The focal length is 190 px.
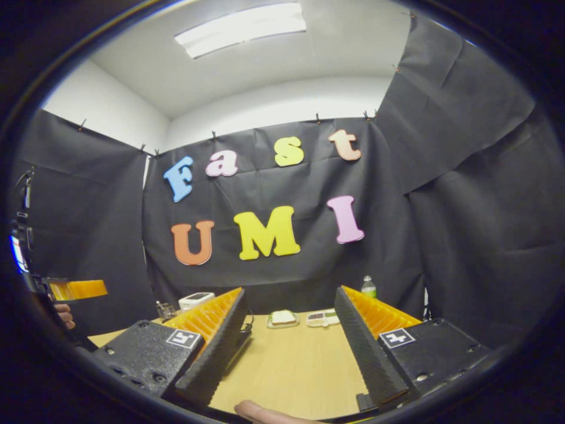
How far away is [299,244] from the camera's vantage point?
3.487 ft

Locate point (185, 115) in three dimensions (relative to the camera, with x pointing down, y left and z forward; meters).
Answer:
(-1.547, 1.385, 2.093)

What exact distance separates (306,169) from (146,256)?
4.248 feet

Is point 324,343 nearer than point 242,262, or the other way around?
point 324,343

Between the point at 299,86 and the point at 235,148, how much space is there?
5.546ft

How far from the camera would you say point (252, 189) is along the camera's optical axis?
1.184 m

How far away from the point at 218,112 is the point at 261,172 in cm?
153.3

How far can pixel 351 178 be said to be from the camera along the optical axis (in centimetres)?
111.8

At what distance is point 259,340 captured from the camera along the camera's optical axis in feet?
1.866

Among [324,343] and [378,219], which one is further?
[378,219]

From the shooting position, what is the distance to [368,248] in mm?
1000

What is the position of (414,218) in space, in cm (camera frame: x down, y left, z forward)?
(4.1, -78.4, 93.0)

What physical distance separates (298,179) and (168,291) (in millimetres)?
1212

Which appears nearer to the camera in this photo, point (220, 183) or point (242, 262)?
point (242, 262)

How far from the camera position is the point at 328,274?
39.34 inches

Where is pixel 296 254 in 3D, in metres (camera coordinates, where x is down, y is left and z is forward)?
(0.275, -0.081, 1.049)

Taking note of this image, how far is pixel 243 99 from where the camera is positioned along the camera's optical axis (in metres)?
2.037

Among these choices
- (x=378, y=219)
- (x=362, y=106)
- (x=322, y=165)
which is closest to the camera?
(x=378, y=219)

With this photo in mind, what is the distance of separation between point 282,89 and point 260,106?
52.7cm

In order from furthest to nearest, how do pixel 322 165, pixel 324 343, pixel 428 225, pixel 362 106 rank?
pixel 362 106 → pixel 322 165 → pixel 428 225 → pixel 324 343

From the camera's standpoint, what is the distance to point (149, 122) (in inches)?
72.20

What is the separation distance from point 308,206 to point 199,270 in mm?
803

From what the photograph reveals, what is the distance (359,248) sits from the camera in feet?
3.312
